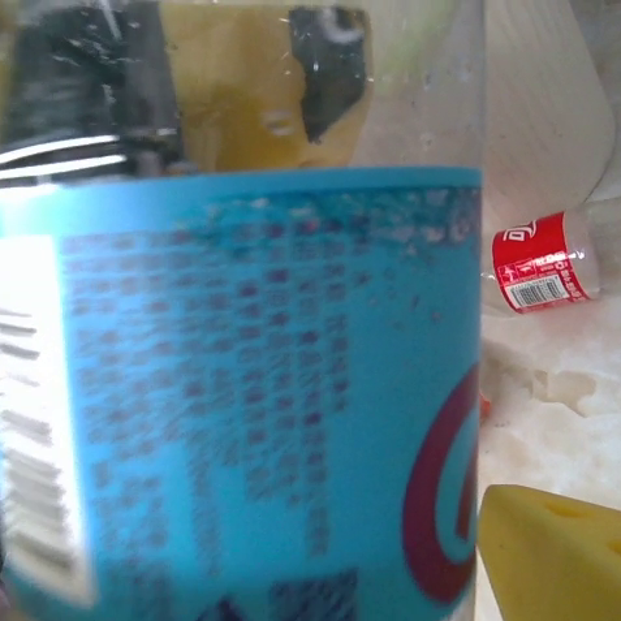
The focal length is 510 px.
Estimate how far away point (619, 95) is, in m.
0.415
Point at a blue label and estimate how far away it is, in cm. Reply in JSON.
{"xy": [253, 417], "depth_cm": 5.4}
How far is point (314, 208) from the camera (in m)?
0.053
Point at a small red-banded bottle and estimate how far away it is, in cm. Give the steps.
Position in the image: (552, 267)
Opposite edges: (562, 212), (580, 303)
Apparent span = √((580 − 562)² + (303 − 212)²) = 93 px
Actual span ≈ 6.0 cm
Distance = focal length × actual span ÷ apparent span = 510 × 6.0 ÷ 93 = 32.9 cm
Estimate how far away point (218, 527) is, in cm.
5.6
